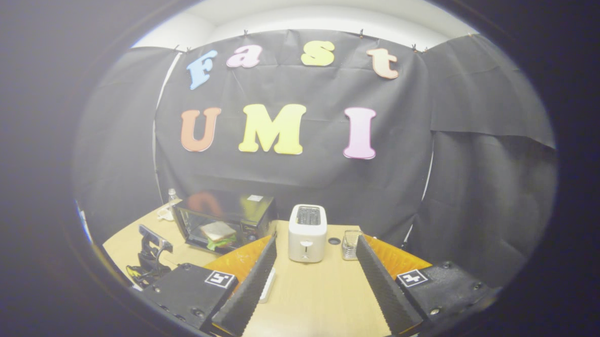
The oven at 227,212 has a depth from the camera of 18 inches.
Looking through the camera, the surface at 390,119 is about 29 inches away.
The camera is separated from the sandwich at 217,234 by 20 inches.
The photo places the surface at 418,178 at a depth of 30 inches.
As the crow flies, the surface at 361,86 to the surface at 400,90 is 9 inches.
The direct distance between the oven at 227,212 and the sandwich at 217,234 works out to 5 inches.
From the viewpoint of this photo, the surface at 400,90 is 27 inches away.
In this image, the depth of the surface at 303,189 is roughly 33 inches.
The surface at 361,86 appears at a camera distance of 29 inches.
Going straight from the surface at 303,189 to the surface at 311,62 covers 33 inches.
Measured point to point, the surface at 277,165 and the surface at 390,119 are 26 inches apart.
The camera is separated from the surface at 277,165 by 33 inches.
